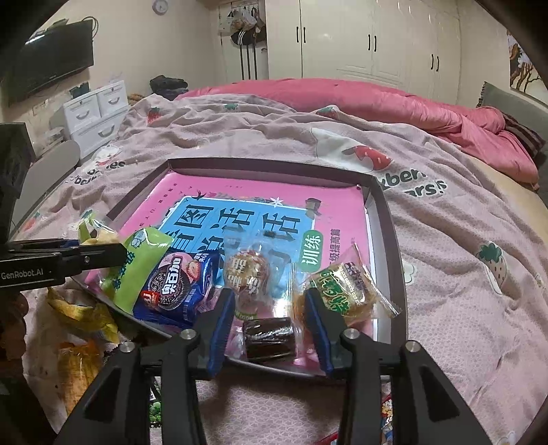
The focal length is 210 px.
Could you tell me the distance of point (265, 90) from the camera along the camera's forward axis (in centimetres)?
54.3

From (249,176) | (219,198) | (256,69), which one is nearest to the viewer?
(219,198)

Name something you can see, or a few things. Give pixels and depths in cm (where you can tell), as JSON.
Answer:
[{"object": "blue cookie packet", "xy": [174, 288], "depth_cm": 13.5}, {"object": "green-labelled golden pastry", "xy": [342, 291], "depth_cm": 12.6}, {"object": "clear-wrapped round pastry", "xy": [248, 270]}, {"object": "green packet", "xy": [137, 264], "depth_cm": 14.4}, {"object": "dark brown cake", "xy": [269, 337], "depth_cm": 11.0}, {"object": "shallow dark-rimmed tray", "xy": [383, 212], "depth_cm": 19.3}]

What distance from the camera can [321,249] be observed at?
19.0 cm

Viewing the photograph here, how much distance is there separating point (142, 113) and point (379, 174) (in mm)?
721

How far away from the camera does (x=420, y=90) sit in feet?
4.95

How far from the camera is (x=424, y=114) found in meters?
0.50

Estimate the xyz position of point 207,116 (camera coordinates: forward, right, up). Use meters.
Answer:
(0.464, -0.167, 0.321)

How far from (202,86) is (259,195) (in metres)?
3.02

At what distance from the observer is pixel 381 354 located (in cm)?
6.5

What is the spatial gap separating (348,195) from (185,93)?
2.932ft

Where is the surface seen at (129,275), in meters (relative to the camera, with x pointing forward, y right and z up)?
(0.139, -0.114, -0.029)

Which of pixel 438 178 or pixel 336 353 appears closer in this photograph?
pixel 336 353

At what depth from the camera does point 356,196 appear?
0.769 ft

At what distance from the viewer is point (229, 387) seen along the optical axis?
0.11 m

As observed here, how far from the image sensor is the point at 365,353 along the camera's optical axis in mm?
63

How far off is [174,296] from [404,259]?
8.01 inches
